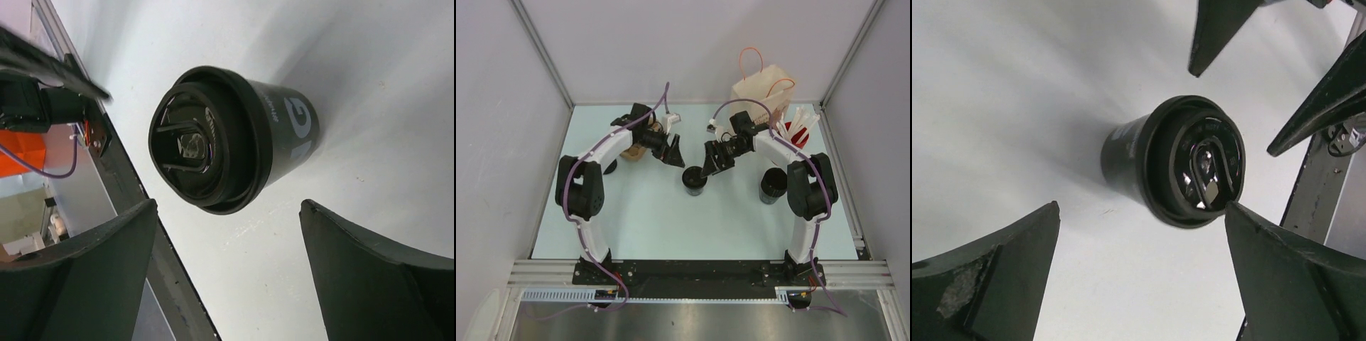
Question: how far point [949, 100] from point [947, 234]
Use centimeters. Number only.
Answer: 9.3

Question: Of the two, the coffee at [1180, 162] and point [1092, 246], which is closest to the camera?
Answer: coffee at [1180, 162]

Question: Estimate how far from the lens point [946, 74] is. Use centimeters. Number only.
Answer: 20.6

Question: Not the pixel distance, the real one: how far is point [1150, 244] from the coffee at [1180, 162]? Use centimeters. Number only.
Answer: 14.4

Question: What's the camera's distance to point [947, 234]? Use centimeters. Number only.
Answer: 20.9

